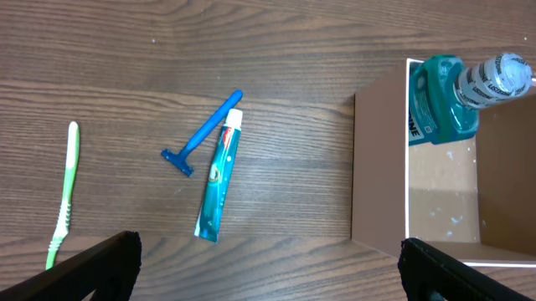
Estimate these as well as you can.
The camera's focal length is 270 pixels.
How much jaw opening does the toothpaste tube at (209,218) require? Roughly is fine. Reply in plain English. I'd estimate 1 in.
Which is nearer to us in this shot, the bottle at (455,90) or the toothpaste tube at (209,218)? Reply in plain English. That would be the bottle.
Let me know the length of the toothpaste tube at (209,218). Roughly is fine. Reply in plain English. It comes to about 6 in.
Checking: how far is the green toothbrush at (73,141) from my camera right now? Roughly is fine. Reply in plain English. That's 11 in.
